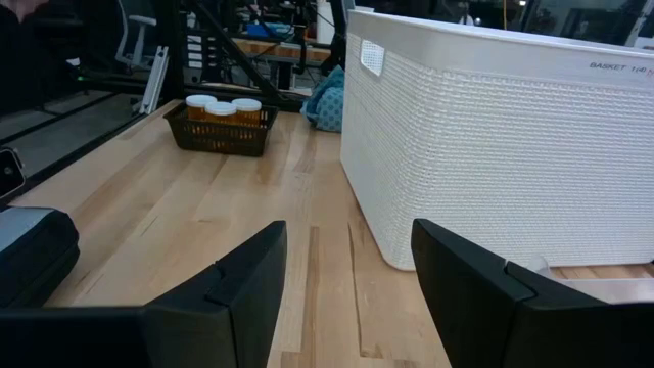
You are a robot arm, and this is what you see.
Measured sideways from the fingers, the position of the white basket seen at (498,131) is 0.12 meters to the right.
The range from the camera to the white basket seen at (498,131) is 0.25 meters.
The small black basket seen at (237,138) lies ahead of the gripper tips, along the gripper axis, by 0.38 meters.
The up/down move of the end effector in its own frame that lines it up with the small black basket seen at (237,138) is 0.05 meters down.
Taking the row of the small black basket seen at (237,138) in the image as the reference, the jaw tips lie below it.
